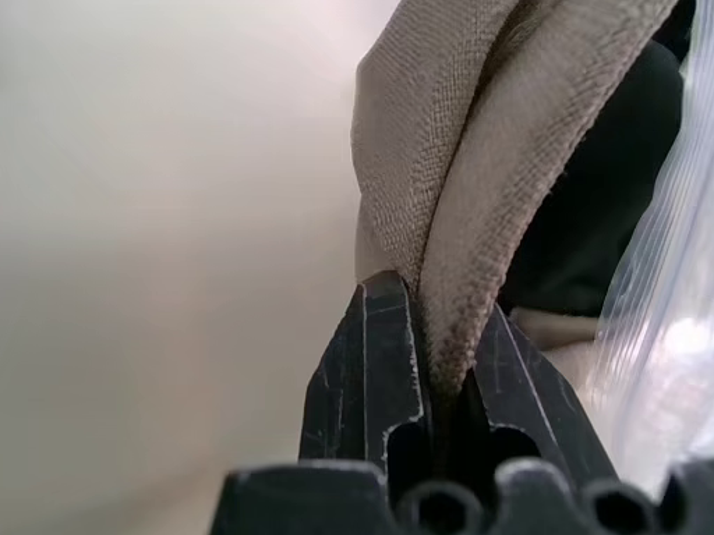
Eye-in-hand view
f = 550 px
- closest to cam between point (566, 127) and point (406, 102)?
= point (566, 127)
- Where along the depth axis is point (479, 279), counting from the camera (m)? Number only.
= 0.071
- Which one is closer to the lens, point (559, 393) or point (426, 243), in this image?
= point (559, 393)
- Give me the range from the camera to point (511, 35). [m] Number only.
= 0.094
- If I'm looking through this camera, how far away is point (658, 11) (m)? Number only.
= 0.066
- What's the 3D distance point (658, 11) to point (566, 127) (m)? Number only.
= 0.018
